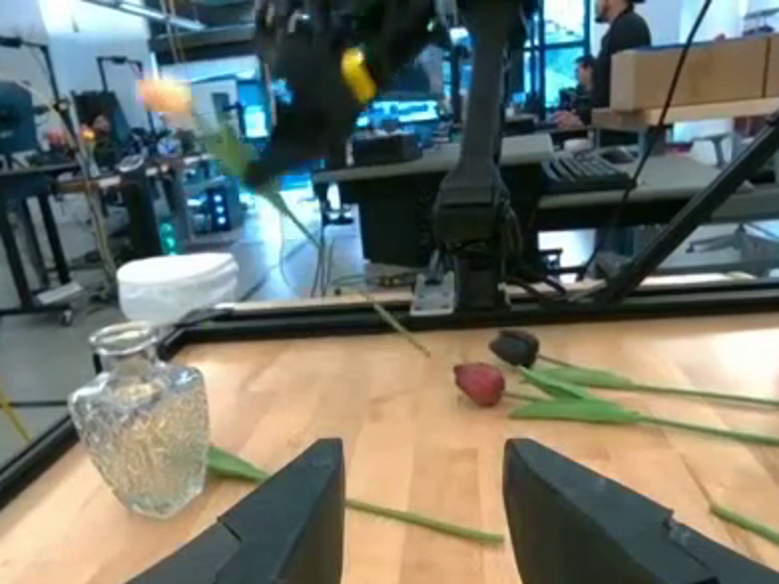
Suppose I mirror this picture across its vertical axis. Would the leaf seen at (594, 411) then appear on the left or right? left
Taking leftward in the camera view as positive, is the sideways position of the leaf seen at (594, 411) minus that of the gripper negative or positive? negative
